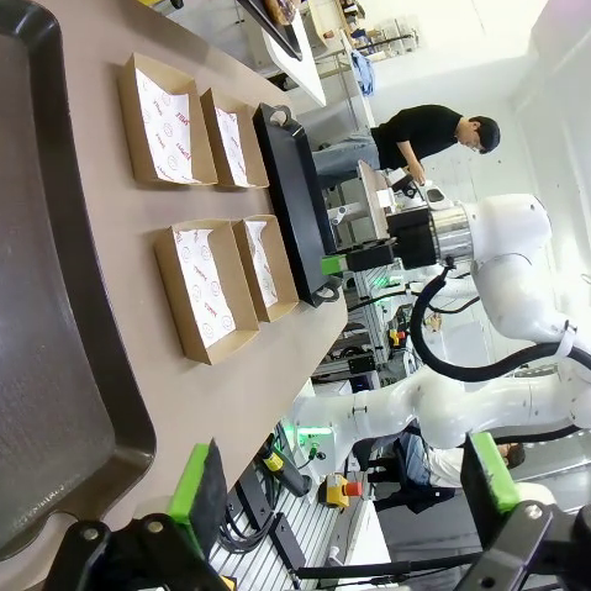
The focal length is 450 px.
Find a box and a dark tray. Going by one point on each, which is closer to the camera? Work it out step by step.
Box: pixel (222, 244), depth ≈ 52.8 cm
Dark tray: pixel (49, 429), depth ≈ 24.7 cm
Comparison: 24.7 < 52.8
Answer: dark tray
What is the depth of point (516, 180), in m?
4.51
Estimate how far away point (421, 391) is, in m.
0.97
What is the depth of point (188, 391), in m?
0.42
